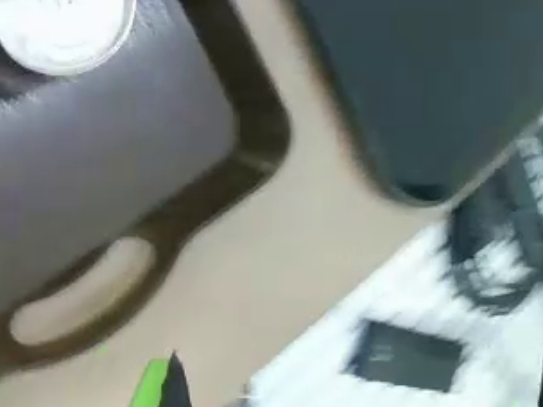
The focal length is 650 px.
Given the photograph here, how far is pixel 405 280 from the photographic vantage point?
25.49 inches

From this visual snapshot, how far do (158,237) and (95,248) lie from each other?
3.4cm

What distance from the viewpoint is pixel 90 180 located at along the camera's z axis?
327mm

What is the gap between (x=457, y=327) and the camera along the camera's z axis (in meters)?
0.695

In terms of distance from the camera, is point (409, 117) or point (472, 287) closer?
point (409, 117)

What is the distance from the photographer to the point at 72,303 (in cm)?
32.6

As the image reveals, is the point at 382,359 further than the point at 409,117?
Yes

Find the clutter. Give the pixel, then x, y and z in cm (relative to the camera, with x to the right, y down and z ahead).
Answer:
(517, 246), at (28.8, 5.3, 72.9)

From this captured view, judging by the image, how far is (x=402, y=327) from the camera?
650 millimetres

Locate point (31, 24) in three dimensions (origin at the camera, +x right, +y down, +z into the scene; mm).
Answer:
(-77, -55, 191)

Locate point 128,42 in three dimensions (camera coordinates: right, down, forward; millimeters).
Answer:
(-76, -83, 329)

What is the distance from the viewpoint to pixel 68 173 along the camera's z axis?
32.1 centimetres

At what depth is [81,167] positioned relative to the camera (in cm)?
32.4

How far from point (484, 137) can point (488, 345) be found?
0.350 meters

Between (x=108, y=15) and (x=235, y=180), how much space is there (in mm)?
168

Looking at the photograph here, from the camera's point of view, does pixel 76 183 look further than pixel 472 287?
No

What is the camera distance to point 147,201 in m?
0.345

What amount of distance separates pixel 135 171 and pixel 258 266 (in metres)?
0.096
